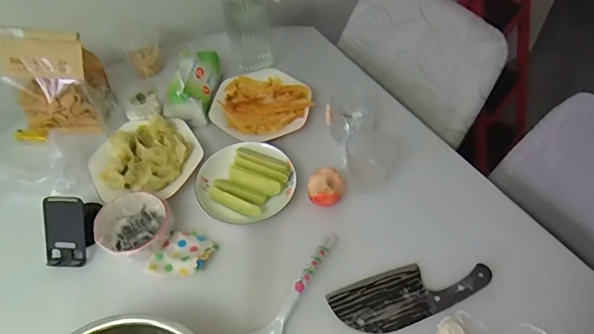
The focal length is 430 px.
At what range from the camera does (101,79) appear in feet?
3.102

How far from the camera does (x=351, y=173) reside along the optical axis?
2.628ft

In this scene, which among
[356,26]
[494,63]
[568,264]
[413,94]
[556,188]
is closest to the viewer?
[568,264]

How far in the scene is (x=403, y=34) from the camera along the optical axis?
1.026 meters

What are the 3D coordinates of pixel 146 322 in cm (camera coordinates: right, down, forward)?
(-19.7, 20.2, 56.5)

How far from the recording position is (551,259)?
700 mm

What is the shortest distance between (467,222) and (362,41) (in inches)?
22.21

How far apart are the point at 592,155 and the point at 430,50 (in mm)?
397

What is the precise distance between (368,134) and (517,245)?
0.319 m

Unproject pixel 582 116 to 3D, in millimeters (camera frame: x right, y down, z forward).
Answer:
(483, -85, 733)

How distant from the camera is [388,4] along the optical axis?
3.403ft

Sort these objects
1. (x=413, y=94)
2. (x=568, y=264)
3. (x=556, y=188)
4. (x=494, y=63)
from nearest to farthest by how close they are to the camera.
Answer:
(x=568, y=264) < (x=556, y=188) < (x=494, y=63) < (x=413, y=94)

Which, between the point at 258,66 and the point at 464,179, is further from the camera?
the point at 258,66

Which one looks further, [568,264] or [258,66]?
[258,66]

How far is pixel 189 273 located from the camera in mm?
701

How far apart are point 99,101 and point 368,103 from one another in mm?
554

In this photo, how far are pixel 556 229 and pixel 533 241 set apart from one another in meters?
0.116

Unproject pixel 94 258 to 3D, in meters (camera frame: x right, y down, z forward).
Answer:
(-0.344, 0.155, 0.734)

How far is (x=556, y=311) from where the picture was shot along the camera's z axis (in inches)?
25.58

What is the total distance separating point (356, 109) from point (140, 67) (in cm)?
52.5

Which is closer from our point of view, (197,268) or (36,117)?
(197,268)

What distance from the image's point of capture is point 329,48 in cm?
103.1

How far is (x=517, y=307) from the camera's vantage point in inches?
25.92
